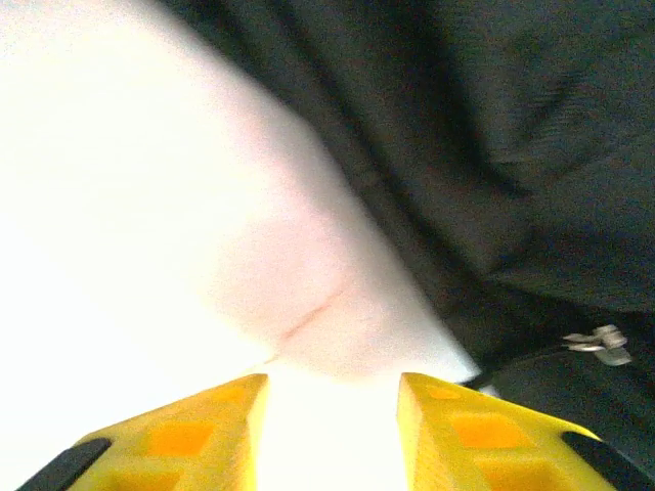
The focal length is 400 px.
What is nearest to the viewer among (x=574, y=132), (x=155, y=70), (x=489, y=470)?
(x=489, y=470)

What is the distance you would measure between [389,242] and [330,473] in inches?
3.18

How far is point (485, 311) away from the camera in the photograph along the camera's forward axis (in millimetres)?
132

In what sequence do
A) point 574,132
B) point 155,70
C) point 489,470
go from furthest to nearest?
1. point 155,70
2. point 574,132
3. point 489,470

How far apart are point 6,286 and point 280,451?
101 mm

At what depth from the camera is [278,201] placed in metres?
0.14

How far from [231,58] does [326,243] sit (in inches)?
2.67

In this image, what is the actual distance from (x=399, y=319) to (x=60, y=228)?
0.374ft

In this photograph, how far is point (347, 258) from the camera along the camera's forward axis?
138 millimetres

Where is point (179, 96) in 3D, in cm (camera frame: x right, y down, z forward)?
(-4.9, -4.8, 13.1)

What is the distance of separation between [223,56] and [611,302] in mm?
140

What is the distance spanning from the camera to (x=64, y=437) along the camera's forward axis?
124mm

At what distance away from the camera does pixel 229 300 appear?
13.2 centimetres

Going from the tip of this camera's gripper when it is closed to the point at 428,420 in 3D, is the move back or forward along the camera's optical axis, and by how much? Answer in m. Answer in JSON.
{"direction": "back", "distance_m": 0.024}

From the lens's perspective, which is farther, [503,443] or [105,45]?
[105,45]

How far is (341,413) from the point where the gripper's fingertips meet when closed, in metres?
0.05

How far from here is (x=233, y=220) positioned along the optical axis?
0.435ft

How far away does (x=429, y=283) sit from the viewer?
0.422 ft

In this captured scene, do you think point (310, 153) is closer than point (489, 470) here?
No

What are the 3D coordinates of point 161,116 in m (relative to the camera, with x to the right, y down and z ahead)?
(-0.054, -0.041, 0.130)

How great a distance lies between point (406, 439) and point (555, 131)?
87 mm

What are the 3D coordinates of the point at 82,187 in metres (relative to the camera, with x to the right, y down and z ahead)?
(-0.077, -0.017, 0.126)

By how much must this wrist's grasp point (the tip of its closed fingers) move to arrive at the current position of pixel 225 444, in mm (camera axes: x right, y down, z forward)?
(-18, -3, -30)

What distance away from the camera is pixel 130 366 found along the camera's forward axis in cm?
12.7

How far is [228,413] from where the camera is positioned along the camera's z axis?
2.84 inches

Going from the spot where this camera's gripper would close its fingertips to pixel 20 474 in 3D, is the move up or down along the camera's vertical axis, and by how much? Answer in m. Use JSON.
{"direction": "down", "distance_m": 0.036}
